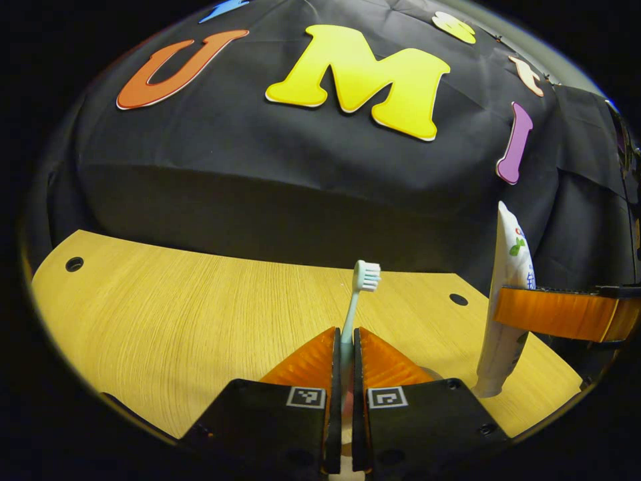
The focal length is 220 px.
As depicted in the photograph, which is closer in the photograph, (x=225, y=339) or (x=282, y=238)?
(x=225, y=339)

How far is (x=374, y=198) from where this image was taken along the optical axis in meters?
0.385

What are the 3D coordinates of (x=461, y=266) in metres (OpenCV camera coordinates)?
(0.399, 0.085, 0.508)

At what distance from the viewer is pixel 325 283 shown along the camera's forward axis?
0.394 m

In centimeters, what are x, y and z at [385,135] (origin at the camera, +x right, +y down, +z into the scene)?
(11.4, -22.3, 34.1)

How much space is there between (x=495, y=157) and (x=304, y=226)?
52.8 centimetres

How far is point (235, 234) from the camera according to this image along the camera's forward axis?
381 millimetres

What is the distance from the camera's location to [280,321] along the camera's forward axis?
278mm

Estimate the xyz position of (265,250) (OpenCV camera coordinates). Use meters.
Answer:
(-0.108, 0.022, 0.407)

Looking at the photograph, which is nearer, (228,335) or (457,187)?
(228,335)

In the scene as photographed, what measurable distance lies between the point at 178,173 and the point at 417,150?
1.487 ft

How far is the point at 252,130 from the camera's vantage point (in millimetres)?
308

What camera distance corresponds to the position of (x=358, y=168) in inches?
14.08

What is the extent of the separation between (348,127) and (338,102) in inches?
2.45

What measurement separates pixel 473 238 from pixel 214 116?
677 mm

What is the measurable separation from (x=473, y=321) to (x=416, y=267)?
20.6 cm

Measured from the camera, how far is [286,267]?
41.5cm

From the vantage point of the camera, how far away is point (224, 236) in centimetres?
37.8

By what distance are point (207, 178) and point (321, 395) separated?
37.6cm

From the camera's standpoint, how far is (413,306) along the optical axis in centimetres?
36.1

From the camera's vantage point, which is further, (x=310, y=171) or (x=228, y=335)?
(x=310, y=171)
